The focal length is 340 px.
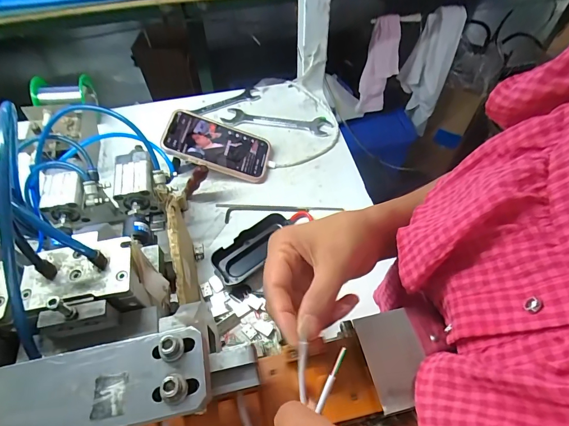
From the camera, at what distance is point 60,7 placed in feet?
1.705

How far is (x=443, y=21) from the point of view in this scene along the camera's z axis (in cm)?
84.9

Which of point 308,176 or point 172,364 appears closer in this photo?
point 172,364

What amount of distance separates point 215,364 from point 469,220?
0.597 feet

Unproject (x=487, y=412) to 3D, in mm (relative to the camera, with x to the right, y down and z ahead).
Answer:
(107, 106, 182)

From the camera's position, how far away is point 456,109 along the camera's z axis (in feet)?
3.627

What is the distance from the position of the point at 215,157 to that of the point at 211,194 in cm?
5.4

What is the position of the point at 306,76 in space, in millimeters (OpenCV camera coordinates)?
(38, -237, 597)

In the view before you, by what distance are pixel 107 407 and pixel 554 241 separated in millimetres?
251

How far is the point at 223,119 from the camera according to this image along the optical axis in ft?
1.912

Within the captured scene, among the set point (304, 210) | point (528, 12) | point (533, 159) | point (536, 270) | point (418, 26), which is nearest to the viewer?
point (536, 270)

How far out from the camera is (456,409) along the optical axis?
0.191 meters

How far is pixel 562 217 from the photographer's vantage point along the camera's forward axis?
193mm

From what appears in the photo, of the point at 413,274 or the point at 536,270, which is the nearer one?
the point at 536,270

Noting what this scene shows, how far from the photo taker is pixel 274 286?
0.750ft

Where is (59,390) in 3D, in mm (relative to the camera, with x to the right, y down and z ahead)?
(-111, 88, 170)

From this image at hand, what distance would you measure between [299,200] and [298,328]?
0.297 meters

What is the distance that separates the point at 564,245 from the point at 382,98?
0.894 meters

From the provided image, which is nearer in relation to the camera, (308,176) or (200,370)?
(200,370)

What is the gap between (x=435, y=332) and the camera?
0.261 metres

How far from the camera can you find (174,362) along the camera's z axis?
17.6cm

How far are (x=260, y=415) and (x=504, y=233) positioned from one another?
197mm

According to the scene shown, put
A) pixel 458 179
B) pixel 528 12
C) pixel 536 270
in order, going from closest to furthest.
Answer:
pixel 536 270 → pixel 458 179 → pixel 528 12
